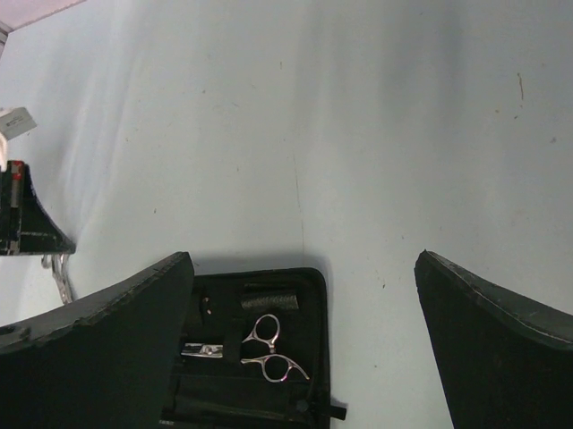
depth at point x=307, y=88 - 40.2cm
3D dist point x=338, y=407 to point x=414, y=395 - 5.9cm
point x=443, y=66 distance from viewpoint - 33.8cm
point x=414, y=395 camera distance - 27.3cm
